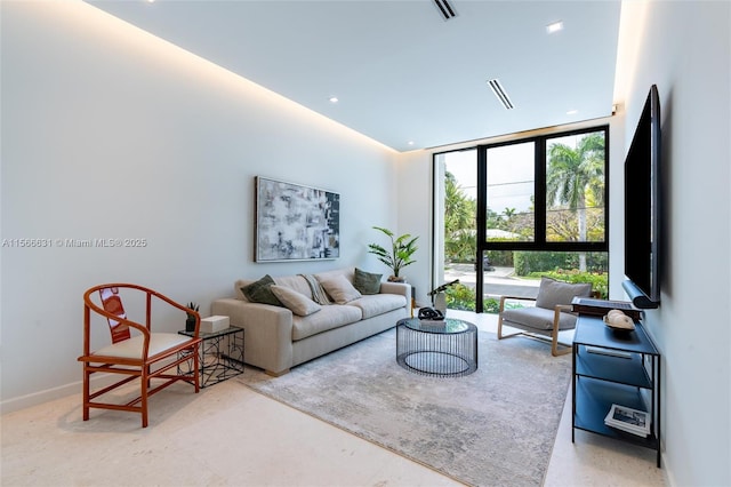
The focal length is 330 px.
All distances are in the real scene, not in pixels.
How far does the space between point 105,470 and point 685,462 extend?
109 inches

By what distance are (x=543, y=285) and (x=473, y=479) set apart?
3183 millimetres

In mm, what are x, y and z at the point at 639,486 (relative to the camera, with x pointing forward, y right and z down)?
(1661, 1374, 1219)

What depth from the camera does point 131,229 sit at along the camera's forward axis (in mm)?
2928

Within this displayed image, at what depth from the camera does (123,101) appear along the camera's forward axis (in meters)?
2.87

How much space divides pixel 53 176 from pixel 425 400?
3.32 metres

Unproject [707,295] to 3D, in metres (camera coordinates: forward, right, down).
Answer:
(1.20, 1.24, 0.19)

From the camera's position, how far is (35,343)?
246cm

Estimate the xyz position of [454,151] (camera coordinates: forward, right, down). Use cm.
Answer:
(596, 160, -166)

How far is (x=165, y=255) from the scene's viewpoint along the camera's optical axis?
3150mm

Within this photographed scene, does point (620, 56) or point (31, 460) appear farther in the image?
point (620, 56)

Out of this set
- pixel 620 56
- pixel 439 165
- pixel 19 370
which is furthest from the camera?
pixel 439 165

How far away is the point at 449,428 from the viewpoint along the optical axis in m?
2.18

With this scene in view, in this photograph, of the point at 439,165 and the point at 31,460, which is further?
the point at 439,165

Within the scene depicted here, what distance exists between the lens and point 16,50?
2352 millimetres

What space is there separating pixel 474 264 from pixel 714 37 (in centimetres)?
474

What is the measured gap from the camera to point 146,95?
3.02m

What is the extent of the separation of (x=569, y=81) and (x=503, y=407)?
3.27m

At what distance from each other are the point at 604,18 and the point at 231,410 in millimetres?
4034

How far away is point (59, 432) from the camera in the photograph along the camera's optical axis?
82.2 inches

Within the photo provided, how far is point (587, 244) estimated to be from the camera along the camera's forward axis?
476 cm

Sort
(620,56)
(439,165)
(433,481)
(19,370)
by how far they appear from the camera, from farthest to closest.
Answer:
(439,165) → (620,56) → (19,370) → (433,481)

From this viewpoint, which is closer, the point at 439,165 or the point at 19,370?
the point at 19,370
